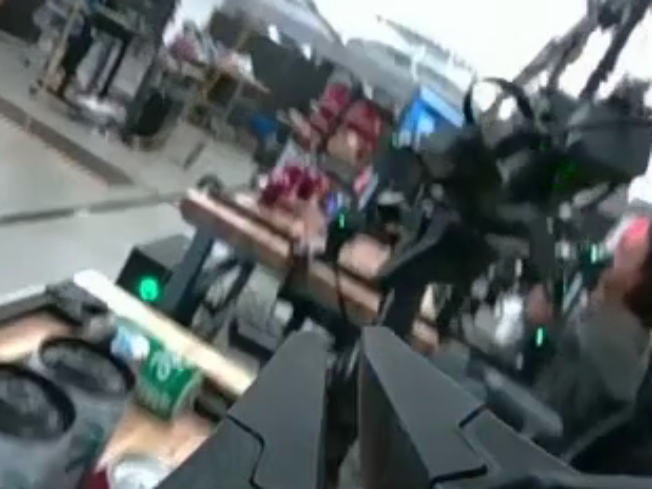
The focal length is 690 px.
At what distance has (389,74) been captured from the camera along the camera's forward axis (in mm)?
5320

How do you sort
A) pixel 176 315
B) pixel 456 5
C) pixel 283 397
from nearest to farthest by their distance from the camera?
pixel 283 397
pixel 176 315
pixel 456 5

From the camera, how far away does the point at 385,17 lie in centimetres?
521.2

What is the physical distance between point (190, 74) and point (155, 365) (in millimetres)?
5089

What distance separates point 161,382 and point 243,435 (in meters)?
0.682

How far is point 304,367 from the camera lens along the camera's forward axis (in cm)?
8.8

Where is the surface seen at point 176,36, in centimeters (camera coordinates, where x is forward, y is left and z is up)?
(543.9, 121.7, 167.9)

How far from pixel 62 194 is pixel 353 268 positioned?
2.666 meters

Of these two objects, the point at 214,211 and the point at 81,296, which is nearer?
the point at 81,296

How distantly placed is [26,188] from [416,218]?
376.1 cm

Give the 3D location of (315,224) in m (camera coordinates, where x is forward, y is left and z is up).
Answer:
(2.178, 0.039, 0.063)

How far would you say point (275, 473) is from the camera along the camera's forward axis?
62 millimetres

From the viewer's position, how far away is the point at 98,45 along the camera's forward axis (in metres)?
5.461

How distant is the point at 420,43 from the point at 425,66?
0.572 feet

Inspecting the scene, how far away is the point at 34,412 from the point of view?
0.290 metres

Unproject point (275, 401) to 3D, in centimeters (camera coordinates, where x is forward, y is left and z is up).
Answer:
(7.8, 0.6, -1.8)

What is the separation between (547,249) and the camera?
50.0 cm

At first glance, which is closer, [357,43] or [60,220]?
[60,220]

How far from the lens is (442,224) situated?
543 mm

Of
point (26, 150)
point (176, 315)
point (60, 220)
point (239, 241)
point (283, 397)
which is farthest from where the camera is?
point (26, 150)

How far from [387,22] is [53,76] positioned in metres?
2.751

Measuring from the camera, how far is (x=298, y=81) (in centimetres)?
540.2
